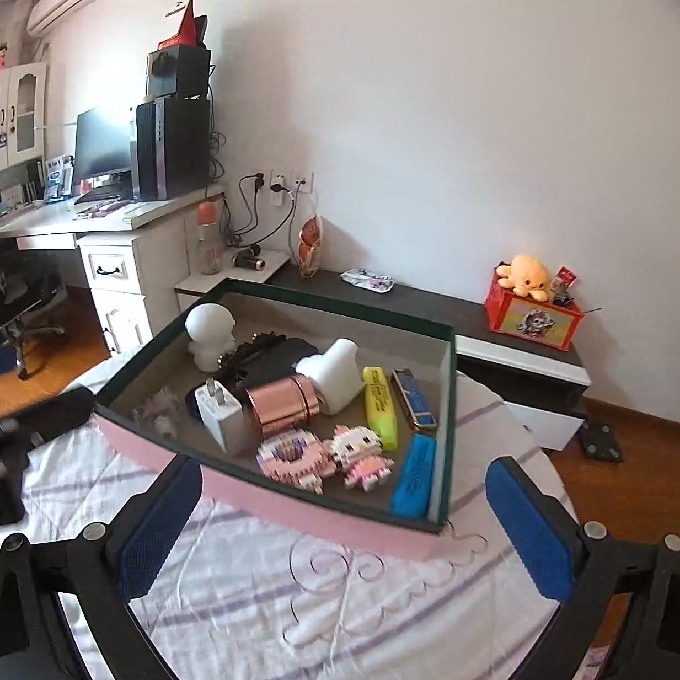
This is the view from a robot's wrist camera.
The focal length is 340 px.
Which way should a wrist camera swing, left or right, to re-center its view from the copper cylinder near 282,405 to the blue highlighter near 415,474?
right
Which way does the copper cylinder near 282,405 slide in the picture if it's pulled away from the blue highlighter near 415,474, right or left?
left
